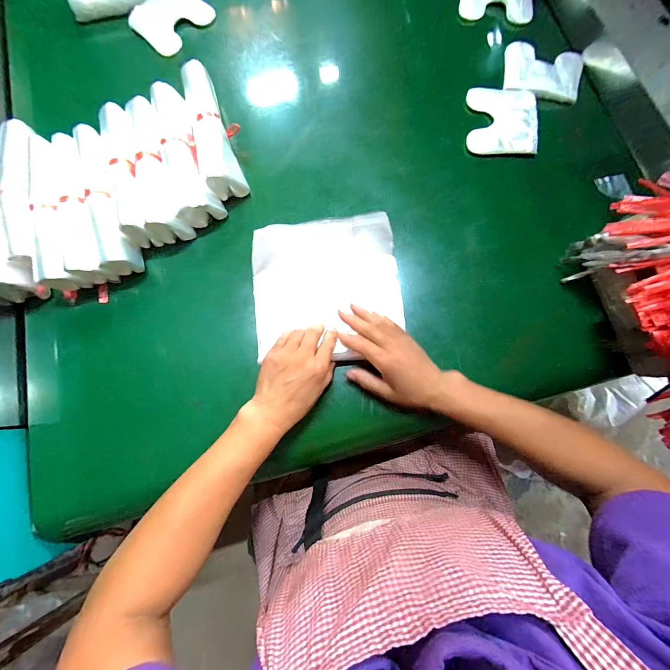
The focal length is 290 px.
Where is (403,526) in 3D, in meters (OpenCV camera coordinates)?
(0.061, 0.171, 0.263)

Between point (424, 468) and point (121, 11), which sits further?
point (121, 11)

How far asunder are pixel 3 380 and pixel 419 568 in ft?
1.74

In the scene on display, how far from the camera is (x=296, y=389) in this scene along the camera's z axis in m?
0.33

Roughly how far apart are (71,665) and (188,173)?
496mm

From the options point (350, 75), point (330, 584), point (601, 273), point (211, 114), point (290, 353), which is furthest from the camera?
point (350, 75)

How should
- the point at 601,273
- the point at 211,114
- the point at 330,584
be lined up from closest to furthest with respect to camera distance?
the point at 330,584
the point at 601,273
the point at 211,114

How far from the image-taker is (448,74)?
1.602 ft

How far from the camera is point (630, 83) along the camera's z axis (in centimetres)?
43.3

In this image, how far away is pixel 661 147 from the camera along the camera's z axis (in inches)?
16.28

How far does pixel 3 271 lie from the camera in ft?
1.24

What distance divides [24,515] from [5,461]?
0.07 metres

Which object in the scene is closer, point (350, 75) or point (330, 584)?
point (330, 584)

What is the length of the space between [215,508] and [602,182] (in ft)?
2.19

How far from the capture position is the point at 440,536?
244 mm

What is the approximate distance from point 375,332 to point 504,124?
1.310ft

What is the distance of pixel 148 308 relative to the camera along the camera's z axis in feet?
1.66

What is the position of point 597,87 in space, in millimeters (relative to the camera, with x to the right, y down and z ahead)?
(423, -399, 474)

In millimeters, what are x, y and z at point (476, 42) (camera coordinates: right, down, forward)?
(241, -496, 500)

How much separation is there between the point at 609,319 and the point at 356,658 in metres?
0.47

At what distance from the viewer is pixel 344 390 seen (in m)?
0.39

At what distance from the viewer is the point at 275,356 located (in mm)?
340
